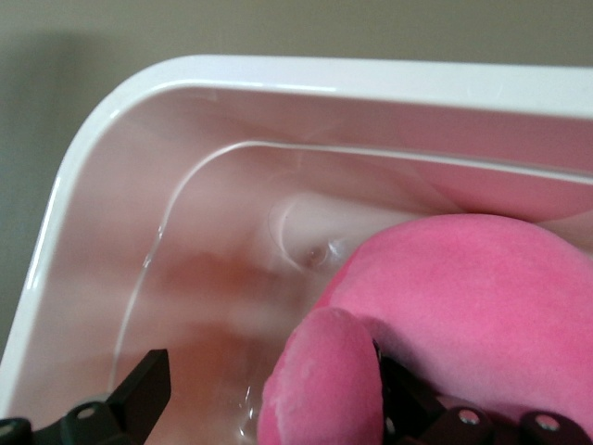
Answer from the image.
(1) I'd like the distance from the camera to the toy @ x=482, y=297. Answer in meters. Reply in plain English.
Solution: Measured from the camera, the toy @ x=482, y=297 is 0.127 m away.
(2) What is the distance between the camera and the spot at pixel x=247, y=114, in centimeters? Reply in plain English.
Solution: The spot at pixel x=247, y=114 has a depth from the camera of 12.5 cm.
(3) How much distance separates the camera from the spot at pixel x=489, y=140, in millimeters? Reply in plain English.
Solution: Looking through the camera, the spot at pixel x=489, y=140 is about 95 mm away.
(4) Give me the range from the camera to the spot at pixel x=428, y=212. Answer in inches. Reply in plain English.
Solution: The camera is separated from the spot at pixel x=428, y=212 by 7.7 in.
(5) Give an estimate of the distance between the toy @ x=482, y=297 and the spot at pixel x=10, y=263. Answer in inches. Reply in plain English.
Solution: The distance separating the toy @ x=482, y=297 and the spot at pixel x=10, y=263 is roughly 16.7 in.
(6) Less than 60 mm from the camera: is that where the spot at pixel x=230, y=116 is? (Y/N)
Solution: N
